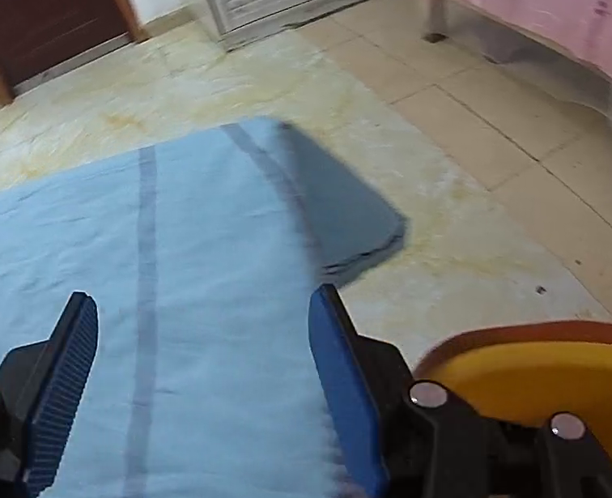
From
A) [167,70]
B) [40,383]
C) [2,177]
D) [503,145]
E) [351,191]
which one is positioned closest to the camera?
[40,383]

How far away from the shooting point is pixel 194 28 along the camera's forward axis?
7.576ft

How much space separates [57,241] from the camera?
0.258 m

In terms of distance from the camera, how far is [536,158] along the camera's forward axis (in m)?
1.263

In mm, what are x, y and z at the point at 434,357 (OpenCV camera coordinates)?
(144, 120, 529)

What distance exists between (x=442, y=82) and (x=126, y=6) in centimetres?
167.1

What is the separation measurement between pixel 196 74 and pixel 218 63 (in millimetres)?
108

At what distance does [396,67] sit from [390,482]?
5.818 feet

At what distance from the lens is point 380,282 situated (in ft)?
3.705

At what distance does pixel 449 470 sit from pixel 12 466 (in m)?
0.068

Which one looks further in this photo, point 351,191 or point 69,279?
point 351,191

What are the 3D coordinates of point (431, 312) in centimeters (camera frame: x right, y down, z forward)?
(27.5, 13.9, 105.1)

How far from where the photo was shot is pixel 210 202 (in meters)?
0.255

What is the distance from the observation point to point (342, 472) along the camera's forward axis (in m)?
0.158

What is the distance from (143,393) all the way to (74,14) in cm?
258.0

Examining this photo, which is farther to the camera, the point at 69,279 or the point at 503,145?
the point at 503,145

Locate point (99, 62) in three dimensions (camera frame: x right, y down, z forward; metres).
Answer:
(-1.052, -0.963, 2.286)

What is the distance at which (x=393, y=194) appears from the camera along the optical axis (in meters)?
1.296

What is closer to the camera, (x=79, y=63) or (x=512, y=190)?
(x=512, y=190)

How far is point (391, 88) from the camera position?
1608mm

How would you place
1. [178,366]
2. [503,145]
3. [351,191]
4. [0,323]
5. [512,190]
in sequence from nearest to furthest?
[178,366] < [0,323] < [351,191] < [512,190] < [503,145]

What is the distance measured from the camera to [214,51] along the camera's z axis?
2.070m

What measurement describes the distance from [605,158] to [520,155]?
26.3 cm
